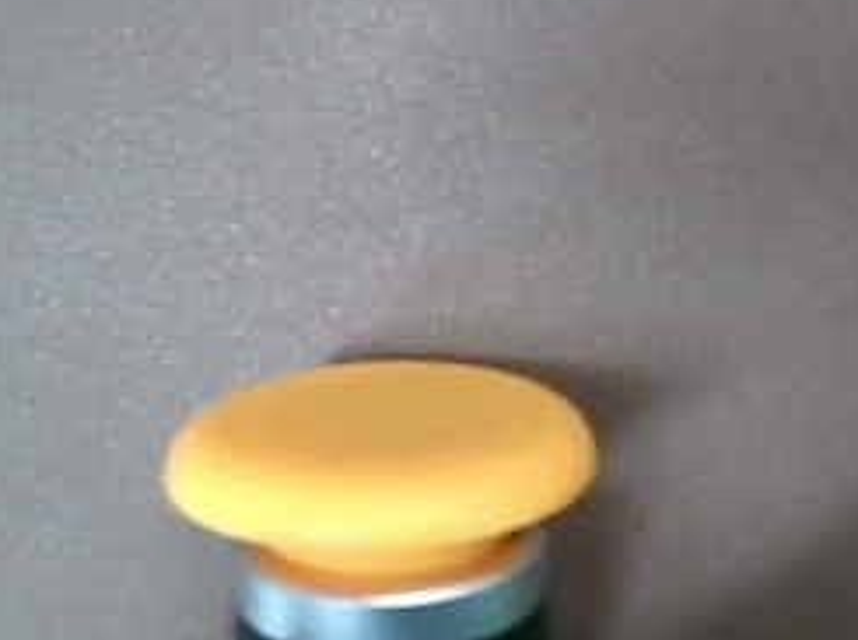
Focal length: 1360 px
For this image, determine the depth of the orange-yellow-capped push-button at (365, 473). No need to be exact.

about 12 cm

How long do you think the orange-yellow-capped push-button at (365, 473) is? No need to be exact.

about 4 cm

